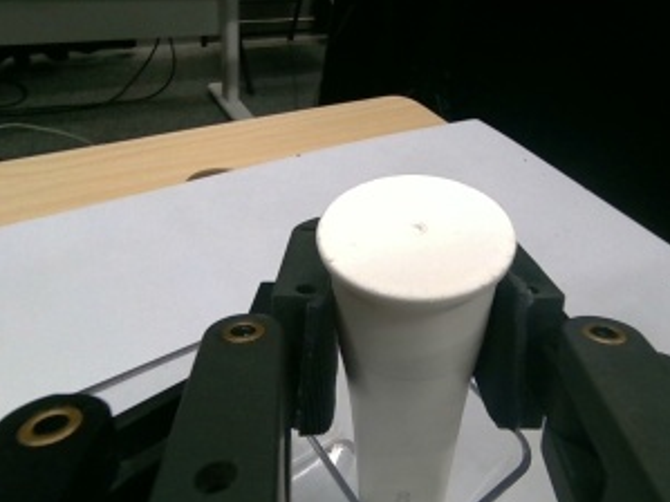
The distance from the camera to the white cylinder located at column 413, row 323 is 8.0cm.
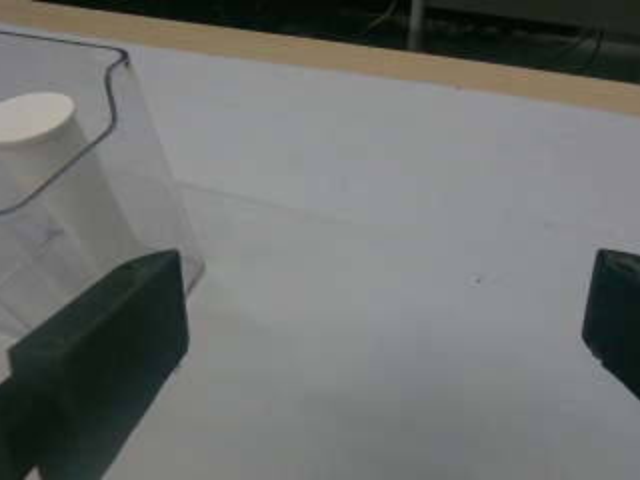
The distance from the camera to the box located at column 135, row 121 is 13.7cm.
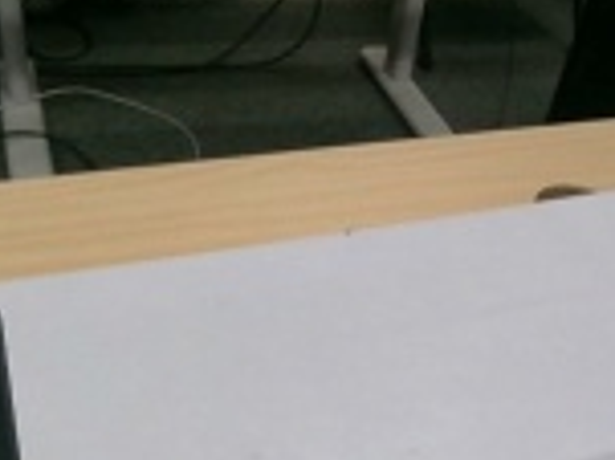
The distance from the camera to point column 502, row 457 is 30.4cm.
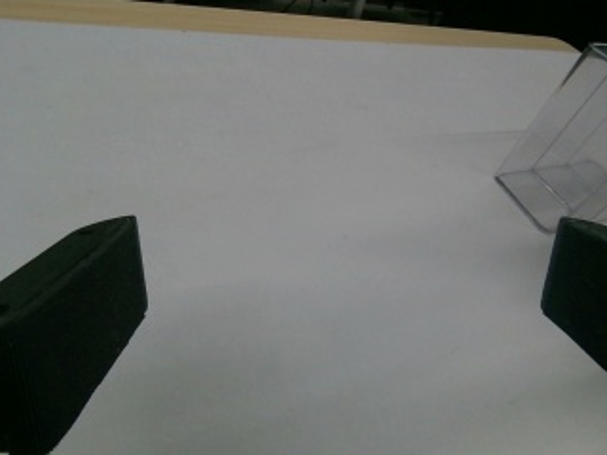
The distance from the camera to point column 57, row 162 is 22.3cm.
